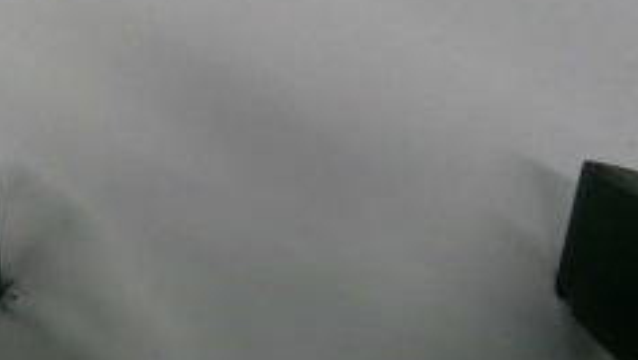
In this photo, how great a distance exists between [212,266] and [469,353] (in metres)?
0.044

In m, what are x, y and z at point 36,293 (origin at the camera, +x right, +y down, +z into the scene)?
(-0.044, 0.018, 0.088)

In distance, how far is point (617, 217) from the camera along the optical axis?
7.9 cm

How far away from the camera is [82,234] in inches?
3.94

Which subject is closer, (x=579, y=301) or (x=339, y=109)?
(x=579, y=301)

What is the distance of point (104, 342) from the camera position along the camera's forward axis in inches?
3.75

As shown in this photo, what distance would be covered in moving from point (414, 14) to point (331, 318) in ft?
0.211

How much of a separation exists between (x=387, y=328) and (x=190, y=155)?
45mm

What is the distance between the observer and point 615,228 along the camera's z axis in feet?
0.262

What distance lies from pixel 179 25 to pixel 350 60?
0.035m

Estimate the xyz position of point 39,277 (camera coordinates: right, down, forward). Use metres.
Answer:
(-0.047, 0.017, 0.094)

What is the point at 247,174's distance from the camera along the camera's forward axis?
10.7 centimetres

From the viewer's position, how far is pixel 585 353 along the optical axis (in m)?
0.089

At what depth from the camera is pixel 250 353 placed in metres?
0.098

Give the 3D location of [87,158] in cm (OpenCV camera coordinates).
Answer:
(-4.3, -0.4, 10.5)

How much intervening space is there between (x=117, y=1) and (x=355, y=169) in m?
0.060

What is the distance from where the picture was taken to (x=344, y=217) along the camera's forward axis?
106 millimetres

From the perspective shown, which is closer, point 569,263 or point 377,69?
point 569,263

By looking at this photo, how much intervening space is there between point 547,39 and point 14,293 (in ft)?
0.364

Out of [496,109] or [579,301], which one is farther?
[496,109]

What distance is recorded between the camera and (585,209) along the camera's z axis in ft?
0.276
